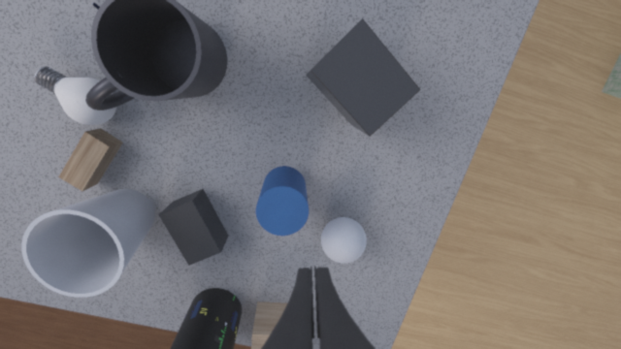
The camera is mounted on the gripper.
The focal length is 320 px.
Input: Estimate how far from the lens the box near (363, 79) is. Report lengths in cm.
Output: 21.4 cm.
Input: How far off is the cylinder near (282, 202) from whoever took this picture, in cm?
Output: 24.6 cm.
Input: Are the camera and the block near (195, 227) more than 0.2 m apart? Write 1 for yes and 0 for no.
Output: 1
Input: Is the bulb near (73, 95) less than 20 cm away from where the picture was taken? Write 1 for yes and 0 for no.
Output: 0
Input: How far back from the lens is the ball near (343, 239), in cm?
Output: 28.5 cm.
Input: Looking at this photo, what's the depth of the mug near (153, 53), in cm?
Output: 27.1 cm.
